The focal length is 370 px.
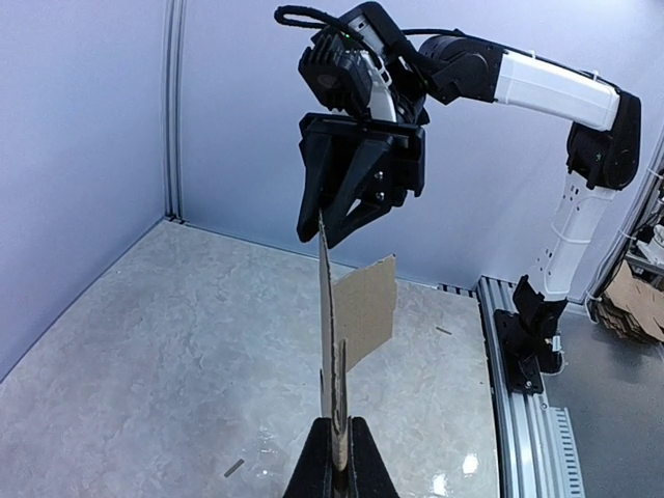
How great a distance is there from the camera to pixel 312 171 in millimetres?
254

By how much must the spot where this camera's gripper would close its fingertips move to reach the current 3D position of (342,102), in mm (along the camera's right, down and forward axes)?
(5, -151, 141)

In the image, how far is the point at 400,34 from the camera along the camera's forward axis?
0.294 metres

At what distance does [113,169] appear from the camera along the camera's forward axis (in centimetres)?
58.3

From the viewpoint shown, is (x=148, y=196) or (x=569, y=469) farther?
(x=148, y=196)

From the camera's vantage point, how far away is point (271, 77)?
63.9 centimetres

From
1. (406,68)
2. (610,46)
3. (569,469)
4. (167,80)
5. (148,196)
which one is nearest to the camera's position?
(406,68)

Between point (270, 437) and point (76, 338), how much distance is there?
13.23 inches

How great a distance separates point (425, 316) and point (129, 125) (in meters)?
0.661

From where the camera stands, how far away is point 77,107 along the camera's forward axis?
1.468ft

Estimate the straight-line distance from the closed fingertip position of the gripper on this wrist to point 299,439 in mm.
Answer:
374

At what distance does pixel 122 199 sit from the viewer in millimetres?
634

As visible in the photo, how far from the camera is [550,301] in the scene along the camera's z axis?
0.485 m

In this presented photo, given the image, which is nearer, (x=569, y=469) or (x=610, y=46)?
(x=569, y=469)

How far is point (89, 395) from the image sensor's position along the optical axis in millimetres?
391

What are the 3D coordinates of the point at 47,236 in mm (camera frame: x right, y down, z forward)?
(-447, -21, 451)

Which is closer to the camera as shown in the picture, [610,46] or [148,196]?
[610,46]

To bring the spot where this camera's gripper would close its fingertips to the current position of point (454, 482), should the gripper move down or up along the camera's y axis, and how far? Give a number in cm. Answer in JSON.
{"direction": "down", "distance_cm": 24.6}

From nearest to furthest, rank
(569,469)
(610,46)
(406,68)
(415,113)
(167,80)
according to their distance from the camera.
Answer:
(406,68), (415,113), (569,469), (610,46), (167,80)

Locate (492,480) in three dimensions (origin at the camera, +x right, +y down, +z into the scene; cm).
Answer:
(21.0, 30.5, 38.6)

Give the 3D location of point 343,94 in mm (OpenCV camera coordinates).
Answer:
(7, -102, 226)

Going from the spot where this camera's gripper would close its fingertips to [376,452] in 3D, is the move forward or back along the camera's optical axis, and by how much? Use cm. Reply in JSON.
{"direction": "back", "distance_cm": 2.0}

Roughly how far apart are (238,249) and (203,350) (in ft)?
0.871

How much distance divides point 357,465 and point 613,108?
1.479ft

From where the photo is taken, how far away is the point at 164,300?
0.569m

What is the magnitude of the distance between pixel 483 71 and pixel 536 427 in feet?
1.640

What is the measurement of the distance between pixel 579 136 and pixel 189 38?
0.709 meters
